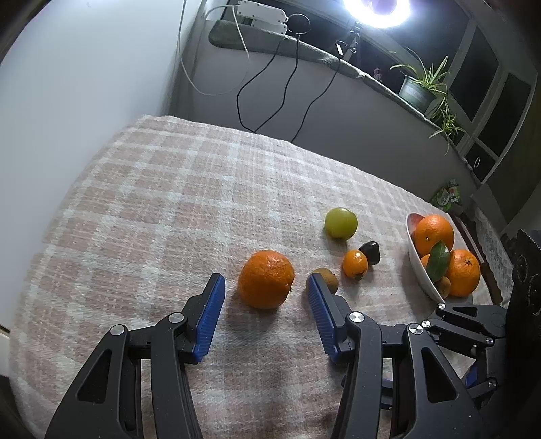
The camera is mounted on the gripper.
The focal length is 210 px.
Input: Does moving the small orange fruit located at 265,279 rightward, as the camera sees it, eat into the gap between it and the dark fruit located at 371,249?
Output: Yes
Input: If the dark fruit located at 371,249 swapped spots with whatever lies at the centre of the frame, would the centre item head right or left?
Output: Right
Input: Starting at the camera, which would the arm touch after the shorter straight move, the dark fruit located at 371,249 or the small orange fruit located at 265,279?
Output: The small orange fruit
